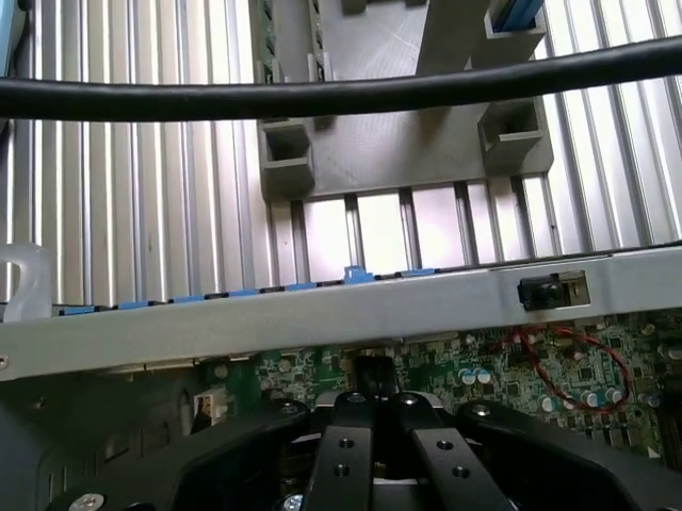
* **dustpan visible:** No.
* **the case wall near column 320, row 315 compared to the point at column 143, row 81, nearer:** The case wall near column 320, row 315.
